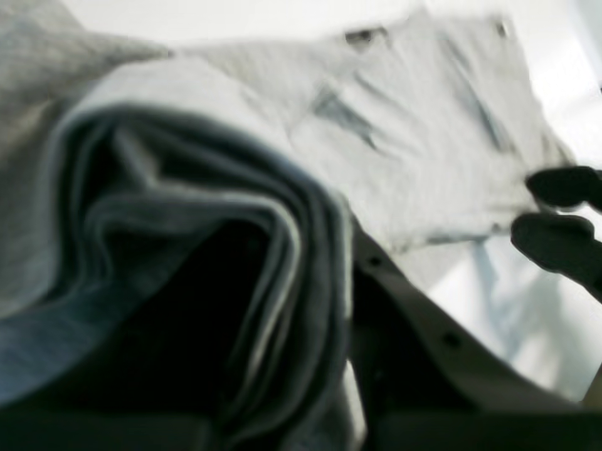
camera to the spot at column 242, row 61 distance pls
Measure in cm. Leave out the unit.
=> 16.5
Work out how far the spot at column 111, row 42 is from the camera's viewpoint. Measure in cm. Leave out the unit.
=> 12.7
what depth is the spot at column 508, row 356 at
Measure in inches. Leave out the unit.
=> 8.9
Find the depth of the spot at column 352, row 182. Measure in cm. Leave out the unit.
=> 18.4
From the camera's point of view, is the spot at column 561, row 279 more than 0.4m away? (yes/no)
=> no
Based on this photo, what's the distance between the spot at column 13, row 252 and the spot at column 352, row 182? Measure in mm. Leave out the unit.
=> 145
